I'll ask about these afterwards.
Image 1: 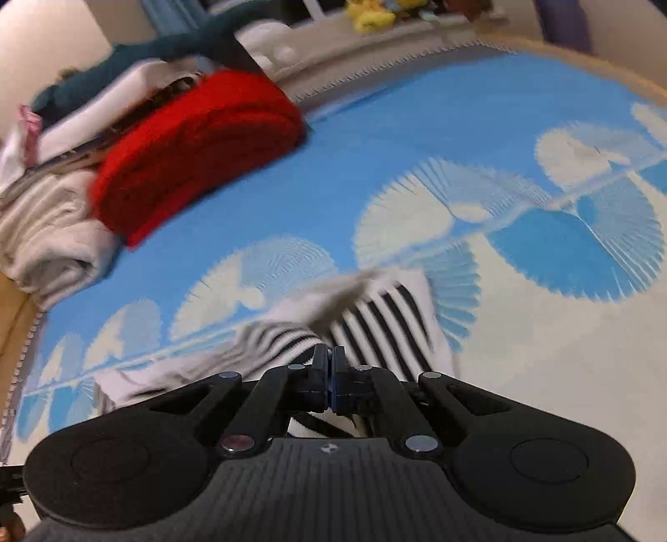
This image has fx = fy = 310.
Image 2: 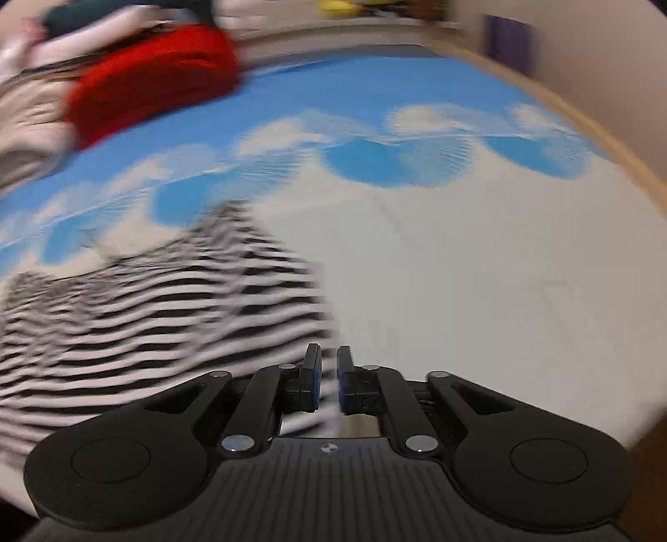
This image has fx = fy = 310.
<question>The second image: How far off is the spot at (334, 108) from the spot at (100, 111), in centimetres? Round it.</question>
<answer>72</answer>
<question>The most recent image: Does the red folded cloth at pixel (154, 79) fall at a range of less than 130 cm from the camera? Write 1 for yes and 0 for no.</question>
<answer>1</answer>
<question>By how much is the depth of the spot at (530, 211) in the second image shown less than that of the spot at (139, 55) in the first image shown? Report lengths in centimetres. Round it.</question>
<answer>22</answer>
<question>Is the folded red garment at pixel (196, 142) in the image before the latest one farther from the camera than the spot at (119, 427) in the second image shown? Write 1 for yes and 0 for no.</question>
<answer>1</answer>
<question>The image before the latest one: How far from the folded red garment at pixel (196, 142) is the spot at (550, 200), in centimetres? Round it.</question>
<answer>67</answer>
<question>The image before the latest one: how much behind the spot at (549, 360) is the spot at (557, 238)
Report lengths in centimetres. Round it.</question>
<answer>6</answer>
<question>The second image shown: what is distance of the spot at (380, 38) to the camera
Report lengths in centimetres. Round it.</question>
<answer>107</answer>
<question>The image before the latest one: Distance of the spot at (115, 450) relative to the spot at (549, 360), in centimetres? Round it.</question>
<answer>28</answer>
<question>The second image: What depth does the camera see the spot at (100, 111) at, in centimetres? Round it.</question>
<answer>65</answer>
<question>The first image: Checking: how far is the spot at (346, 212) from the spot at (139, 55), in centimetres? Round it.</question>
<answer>76</answer>
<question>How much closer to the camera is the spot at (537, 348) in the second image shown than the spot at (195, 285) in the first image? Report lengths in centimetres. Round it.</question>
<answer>26</answer>
